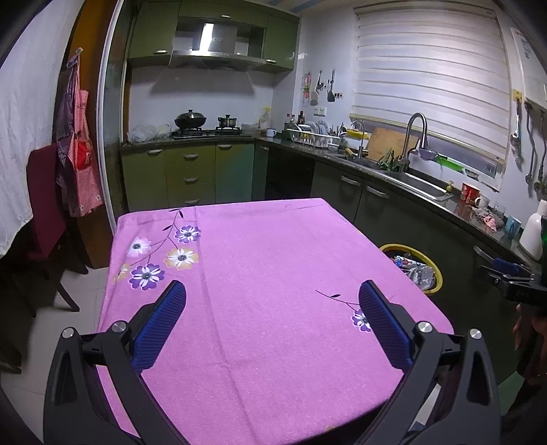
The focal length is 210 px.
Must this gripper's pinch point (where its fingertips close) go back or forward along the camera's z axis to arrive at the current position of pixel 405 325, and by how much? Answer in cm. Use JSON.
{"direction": "back", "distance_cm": 6.4}

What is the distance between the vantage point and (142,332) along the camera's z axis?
64mm

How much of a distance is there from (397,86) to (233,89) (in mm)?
1730

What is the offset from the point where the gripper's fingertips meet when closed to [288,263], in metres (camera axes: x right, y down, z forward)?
(0.034, 0.042, 0.286)

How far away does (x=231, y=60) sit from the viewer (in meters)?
1.54

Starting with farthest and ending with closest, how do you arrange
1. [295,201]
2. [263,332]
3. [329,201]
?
[329,201]
[295,201]
[263,332]

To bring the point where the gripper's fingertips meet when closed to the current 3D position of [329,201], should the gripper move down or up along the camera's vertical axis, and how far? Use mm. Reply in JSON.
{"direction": "up", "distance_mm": 176}

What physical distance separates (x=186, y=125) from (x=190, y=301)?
1907mm

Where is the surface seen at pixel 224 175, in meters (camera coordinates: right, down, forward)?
(-0.456, -0.469, 1.949)

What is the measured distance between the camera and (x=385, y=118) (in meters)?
1.33

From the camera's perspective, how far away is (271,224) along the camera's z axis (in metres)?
0.54

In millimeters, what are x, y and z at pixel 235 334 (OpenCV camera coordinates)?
(-51, 153, 263)

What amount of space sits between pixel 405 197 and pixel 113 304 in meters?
1.05

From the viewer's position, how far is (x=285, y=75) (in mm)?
2008

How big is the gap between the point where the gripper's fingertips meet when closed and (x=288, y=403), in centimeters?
17.9

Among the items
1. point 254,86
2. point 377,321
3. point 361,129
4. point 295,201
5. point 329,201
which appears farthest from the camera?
point 254,86

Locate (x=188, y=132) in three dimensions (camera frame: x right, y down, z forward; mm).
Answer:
(-803, -889, 1794)

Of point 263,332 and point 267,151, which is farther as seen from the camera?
point 267,151

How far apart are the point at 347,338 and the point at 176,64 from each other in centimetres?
239.5

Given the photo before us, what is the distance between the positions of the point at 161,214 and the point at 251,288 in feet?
1.10

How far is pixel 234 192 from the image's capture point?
6.861 ft

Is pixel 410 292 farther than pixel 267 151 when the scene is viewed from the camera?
No

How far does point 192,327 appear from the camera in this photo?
0.26 m

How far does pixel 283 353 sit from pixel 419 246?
0.84 meters

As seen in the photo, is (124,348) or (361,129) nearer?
(124,348)

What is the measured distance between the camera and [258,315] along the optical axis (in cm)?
29.7

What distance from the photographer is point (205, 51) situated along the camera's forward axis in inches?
53.74
